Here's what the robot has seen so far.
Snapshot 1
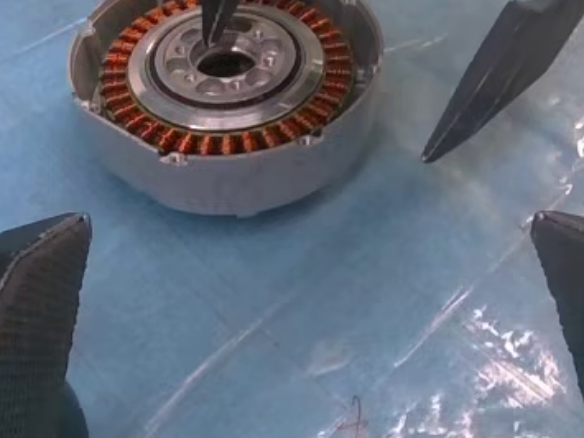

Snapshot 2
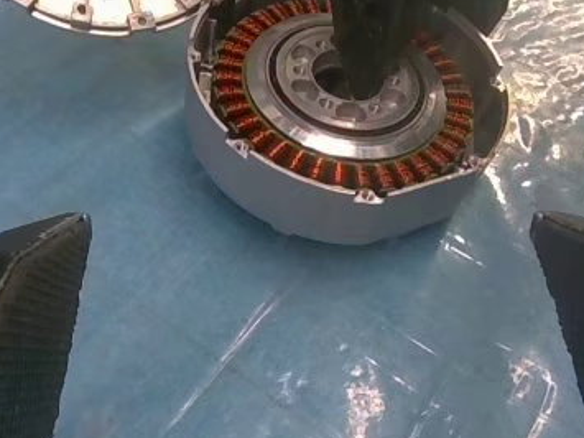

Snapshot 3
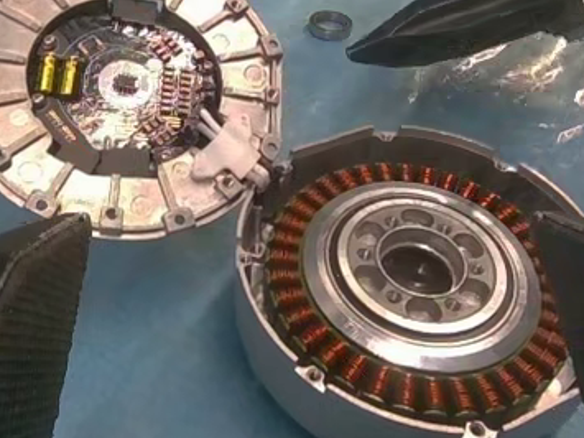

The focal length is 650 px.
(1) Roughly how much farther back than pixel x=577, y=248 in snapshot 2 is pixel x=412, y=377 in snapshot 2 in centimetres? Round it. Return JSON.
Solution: {"answer_cm": 7}
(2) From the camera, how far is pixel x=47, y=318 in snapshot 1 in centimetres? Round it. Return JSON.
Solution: {"answer_cm": 8}
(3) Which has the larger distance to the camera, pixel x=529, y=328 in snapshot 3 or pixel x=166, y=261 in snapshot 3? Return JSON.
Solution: {"answer": "pixel x=166, y=261 in snapshot 3"}
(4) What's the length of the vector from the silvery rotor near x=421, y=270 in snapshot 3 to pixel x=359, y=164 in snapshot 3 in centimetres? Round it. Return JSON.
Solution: {"answer_cm": 4}
